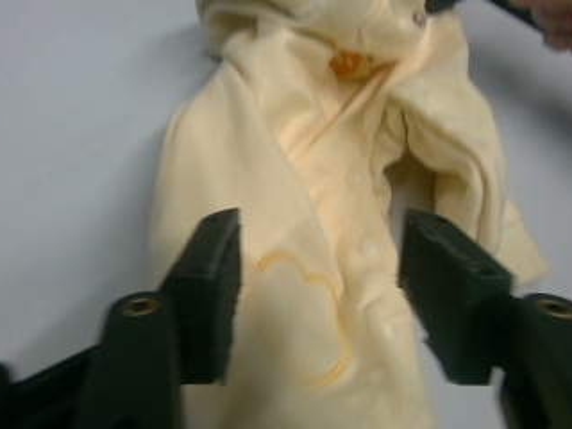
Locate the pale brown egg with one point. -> Not in view
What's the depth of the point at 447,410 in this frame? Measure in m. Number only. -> 0.181
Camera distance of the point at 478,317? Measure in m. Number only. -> 0.071
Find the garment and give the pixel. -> 311,161
